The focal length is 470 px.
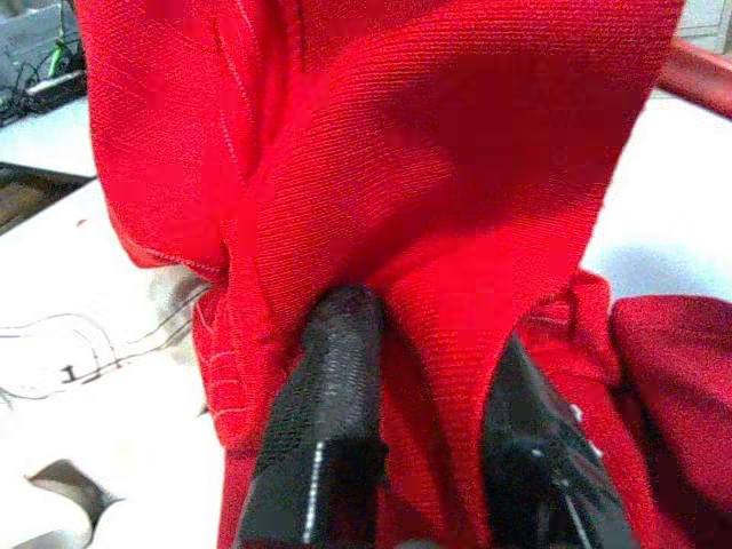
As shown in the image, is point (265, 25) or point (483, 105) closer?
point (483, 105)

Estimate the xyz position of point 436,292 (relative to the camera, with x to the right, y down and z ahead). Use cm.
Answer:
(1.1, 0.3, 7.7)

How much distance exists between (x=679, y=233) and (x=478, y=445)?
0.225 meters

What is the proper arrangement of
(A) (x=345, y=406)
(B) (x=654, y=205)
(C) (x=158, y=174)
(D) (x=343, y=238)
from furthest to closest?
(B) (x=654, y=205) > (C) (x=158, y=174) > (D) (x=343, y=238) > (A) (x=345, y=406)

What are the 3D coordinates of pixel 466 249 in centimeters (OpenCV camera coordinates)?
(1.8, -0.4, 8.4)

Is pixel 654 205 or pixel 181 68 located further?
pixel 654 205

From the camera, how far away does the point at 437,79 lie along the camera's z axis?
65 millimetres

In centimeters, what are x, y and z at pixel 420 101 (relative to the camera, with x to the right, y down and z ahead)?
(0.8, -2.6, 6.8)

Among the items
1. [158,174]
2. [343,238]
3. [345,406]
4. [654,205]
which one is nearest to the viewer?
[345,406]

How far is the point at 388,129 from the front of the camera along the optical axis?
0.072 m

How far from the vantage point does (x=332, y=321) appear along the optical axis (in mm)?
77

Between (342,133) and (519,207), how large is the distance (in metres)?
0.033

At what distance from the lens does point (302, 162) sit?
7.6 centimetres

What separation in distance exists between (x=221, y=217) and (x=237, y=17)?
4.3cm

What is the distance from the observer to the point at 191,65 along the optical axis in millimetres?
101

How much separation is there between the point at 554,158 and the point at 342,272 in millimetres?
41

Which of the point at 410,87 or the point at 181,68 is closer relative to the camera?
the point at 410,87

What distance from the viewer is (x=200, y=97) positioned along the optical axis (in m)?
0.103

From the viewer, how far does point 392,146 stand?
0.243 feet

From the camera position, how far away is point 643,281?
20.7 centimetres

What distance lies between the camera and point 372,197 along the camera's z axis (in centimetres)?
7.9

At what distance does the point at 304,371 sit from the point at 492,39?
53mm

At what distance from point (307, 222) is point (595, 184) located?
0.157ft
